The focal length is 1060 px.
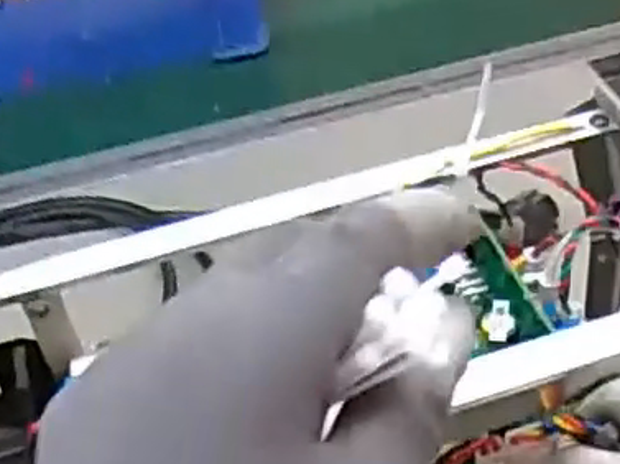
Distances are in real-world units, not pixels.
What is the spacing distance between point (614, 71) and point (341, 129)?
23.9 centimetres

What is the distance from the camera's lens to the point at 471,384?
30.5cm

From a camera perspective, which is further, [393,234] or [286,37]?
[286,37]

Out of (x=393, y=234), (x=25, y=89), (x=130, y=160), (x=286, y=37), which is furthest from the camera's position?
(x=286, y=37)

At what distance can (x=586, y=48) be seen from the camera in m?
0.88

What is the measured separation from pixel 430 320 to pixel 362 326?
0.01m

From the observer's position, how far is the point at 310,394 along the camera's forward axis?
8.79 inches

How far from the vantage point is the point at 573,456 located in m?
0.29

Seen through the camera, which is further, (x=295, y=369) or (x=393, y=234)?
(x=393, y=234)

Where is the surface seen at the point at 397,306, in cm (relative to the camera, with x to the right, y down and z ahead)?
(1.9, 1.7, 23.3)

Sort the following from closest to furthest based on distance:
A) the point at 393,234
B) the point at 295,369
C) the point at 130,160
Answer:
the point at 295,369, the point at 393,234, the point at 130,160

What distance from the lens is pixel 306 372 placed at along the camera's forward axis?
0.728 ft

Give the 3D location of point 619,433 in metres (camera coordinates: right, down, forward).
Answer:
(0.088, 0.057, 0.291)

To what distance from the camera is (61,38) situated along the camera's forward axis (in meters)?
0.88

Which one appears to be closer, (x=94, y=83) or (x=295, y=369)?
(x=295, y=369)

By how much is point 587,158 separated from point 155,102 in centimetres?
52.7

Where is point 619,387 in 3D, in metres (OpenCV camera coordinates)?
(0.088, 0.044, 0.294)

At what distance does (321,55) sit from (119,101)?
192 millimetres

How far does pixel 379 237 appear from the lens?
24.2cm

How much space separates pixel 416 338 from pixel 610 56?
70.6cm

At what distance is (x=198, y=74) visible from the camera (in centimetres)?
90.2

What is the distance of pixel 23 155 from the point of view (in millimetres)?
881

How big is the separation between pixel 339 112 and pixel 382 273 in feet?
1.99
